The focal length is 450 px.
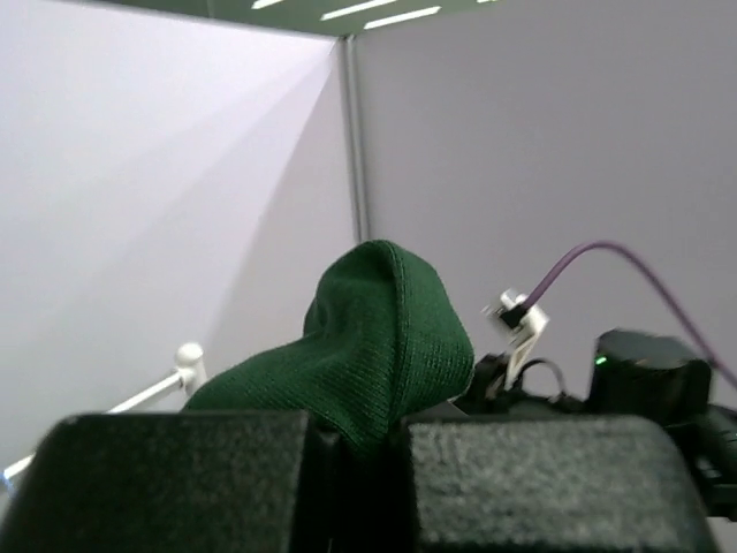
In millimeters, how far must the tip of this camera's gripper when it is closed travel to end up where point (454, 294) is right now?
791

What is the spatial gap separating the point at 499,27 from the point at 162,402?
793 millimetres

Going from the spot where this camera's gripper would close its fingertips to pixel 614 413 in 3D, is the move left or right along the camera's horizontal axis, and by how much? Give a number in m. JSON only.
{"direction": "right", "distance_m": 0.169}

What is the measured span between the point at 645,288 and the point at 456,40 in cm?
50.5

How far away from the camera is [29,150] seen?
0.516 metres

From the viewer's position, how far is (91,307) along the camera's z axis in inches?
23.54

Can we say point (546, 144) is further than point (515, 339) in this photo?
Yes

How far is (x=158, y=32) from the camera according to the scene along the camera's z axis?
606 mm

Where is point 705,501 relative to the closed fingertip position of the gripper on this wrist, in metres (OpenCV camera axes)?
(0.228, 0.133, 0.153)

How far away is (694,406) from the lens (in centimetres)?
30.9

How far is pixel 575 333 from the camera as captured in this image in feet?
2.535

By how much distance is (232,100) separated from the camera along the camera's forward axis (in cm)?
71.4

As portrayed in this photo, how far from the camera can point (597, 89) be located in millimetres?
641

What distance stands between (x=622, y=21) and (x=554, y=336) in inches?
19.36

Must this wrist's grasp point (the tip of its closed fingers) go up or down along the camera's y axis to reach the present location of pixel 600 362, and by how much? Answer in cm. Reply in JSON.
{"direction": "down", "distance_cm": 4.0}

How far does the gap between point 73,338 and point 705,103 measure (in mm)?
870

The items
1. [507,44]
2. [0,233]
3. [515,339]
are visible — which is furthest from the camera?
[507,44]

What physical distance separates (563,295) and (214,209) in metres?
0.600

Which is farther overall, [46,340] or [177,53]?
[177,53]

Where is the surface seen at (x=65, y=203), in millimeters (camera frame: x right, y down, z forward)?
(-382, -95, 554)

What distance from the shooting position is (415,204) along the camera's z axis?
915 millimetres

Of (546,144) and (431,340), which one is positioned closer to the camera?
(431,340)

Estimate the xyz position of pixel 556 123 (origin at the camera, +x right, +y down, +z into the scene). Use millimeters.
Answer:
(285, -241, 690)

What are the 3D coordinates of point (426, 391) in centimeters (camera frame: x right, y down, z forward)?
(1.0, 2.0, 8.3)

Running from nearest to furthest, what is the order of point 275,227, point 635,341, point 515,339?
point 635,341 < point 515,339 < point 275,227

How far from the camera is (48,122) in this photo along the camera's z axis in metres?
0.527

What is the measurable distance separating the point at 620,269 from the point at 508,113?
30.6 centimetres
